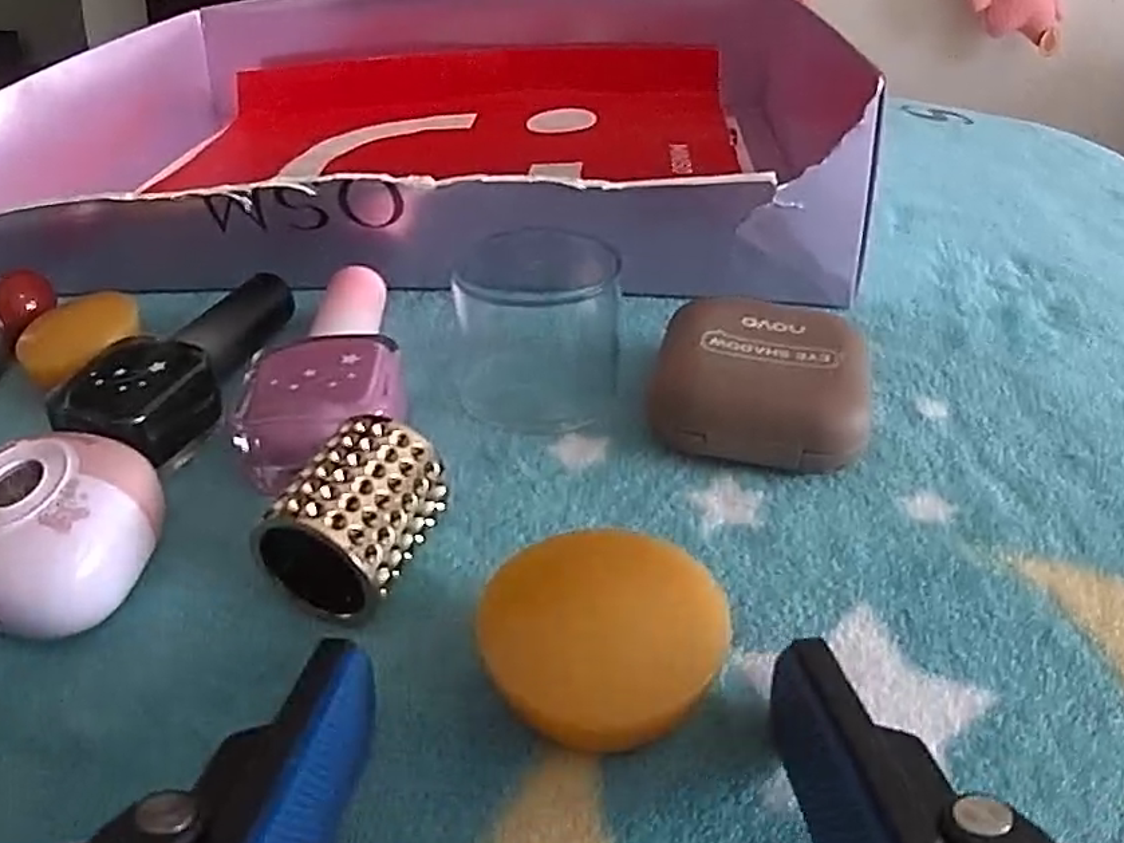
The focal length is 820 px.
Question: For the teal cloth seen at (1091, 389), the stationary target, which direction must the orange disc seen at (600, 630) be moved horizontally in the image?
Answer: right

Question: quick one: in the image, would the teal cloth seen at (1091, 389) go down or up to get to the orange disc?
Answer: down

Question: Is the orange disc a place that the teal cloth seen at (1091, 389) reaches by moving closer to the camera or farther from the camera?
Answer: closer

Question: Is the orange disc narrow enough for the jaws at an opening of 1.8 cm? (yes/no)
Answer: no

